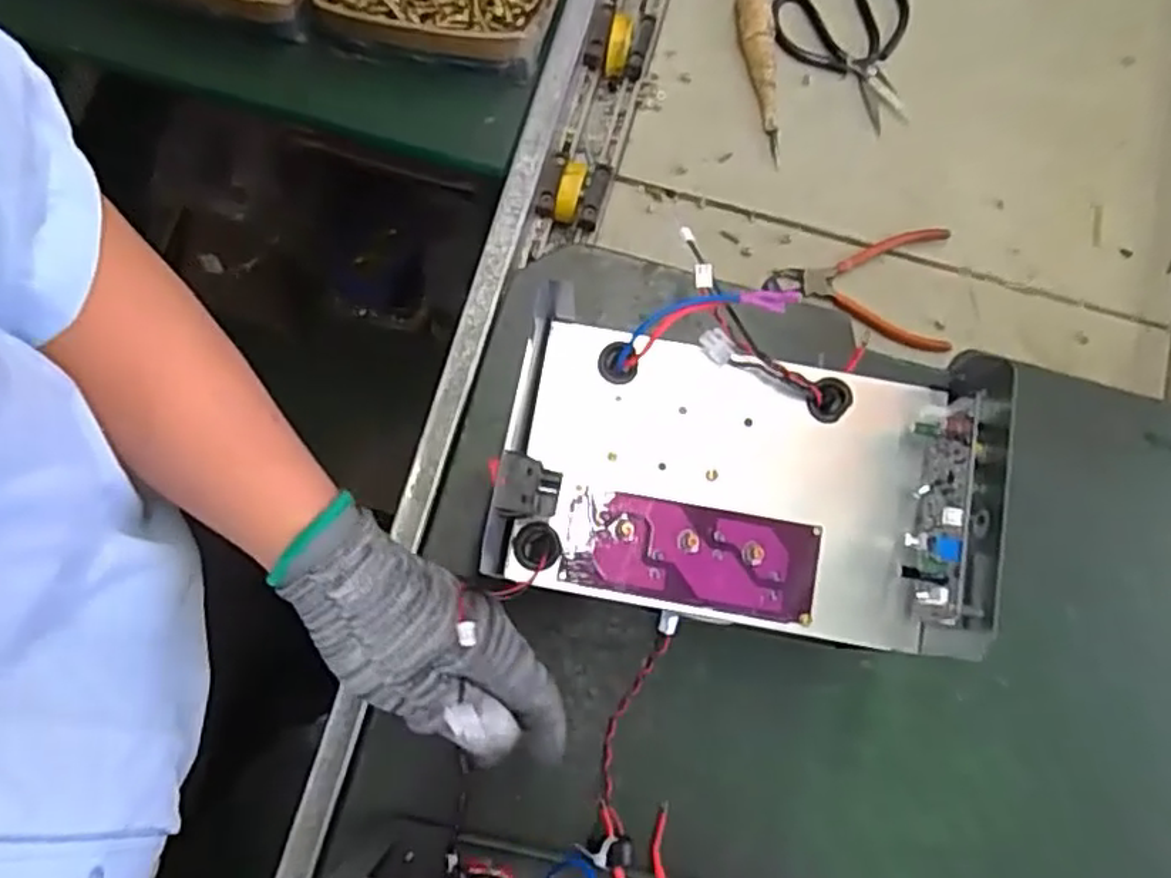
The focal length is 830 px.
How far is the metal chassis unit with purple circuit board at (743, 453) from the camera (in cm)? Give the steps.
Edge pixels: (504, 436), (1003, 523)
Physical size: about 27.0 cm
Size in the image = sqrt((1003 - 504)^2 + (523 - 436)^2) = 507 px
Distance from the camera = focal length * physical size / size in the image = 830 * 27.0 / 507 = 44.2 cm
